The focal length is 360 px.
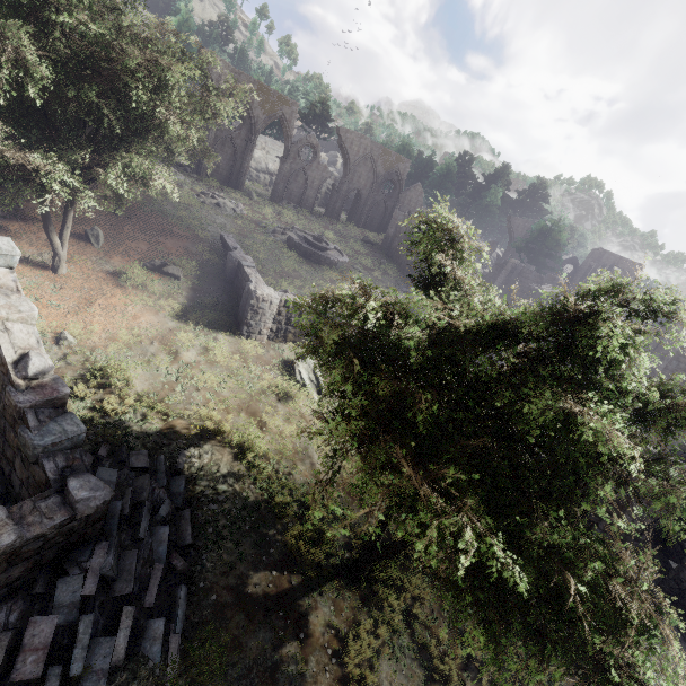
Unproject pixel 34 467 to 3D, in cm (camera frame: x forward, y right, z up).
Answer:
(706, -597, -240)

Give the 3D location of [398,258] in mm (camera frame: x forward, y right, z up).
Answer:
(39608, 6151, 9350)

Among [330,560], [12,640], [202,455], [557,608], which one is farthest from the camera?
[202,455]

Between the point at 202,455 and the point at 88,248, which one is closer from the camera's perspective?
the point at 202,455

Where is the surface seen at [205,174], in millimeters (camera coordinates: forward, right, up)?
(34363, -13166, 16261)

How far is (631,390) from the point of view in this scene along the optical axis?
576 cm

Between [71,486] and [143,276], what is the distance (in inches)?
496

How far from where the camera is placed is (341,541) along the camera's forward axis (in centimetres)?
1110

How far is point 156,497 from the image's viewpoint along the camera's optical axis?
9.28m

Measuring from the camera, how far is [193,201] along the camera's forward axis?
2697 cm

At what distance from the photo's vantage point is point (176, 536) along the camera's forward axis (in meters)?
8.96

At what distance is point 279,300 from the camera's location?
669 inches

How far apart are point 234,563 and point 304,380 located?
27.0ft

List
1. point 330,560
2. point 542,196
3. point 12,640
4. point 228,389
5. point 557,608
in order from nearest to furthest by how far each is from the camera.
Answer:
point 557,608, point 12,640, point 330,560, point 228,389, point 542,196

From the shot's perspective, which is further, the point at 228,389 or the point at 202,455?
the point at 228,389

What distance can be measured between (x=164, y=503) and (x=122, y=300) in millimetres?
9754

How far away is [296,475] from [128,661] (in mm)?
6030

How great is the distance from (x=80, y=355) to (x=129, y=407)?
2.67 meters

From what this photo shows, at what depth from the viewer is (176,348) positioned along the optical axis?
47.9 feet

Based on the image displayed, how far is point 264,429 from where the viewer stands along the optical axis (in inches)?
522

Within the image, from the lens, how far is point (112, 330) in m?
13.7

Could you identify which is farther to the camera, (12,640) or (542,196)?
(542,196)

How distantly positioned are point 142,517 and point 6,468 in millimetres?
2959
